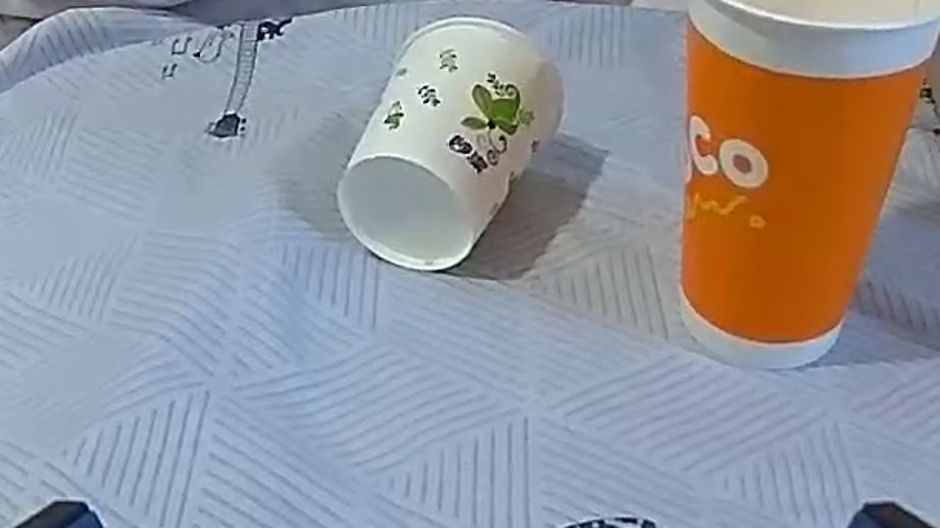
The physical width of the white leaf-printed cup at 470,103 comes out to 6 cm.
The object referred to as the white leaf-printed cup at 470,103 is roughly 10 cm long.
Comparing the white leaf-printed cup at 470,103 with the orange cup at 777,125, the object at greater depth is the white leaf-printed cup.
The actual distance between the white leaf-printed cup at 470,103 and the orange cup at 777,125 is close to 13 cm.
